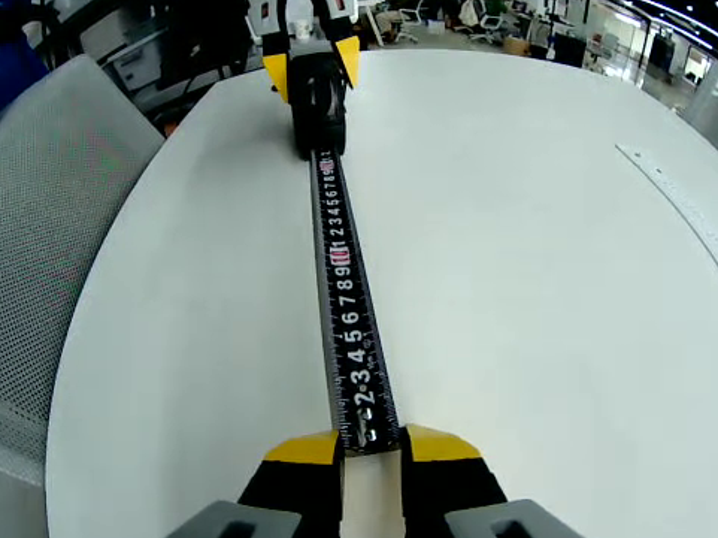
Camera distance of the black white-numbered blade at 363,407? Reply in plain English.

The camera sees the black white-numbered blade at 363,407 at a depth of 11.5 centimeters.

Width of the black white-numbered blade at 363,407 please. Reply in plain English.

The true width of the black white-numbered blade at 363,407 is 2.3 centimeters.

